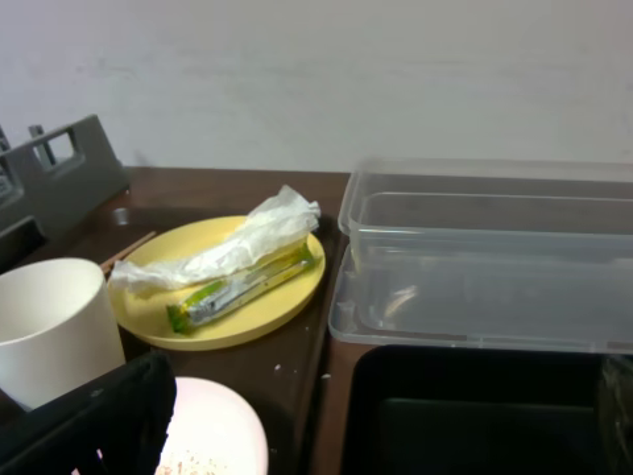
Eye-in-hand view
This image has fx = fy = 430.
[INFO] the cup at (x=41, y=342) left or right of hand: Left
[INFO] claw tip to the yellow plate at (x=272, y=309) distance: 281 mm
[INFO] jaw tips to the cup at (x=41, y=342) forward along the approach axis: 108 mm
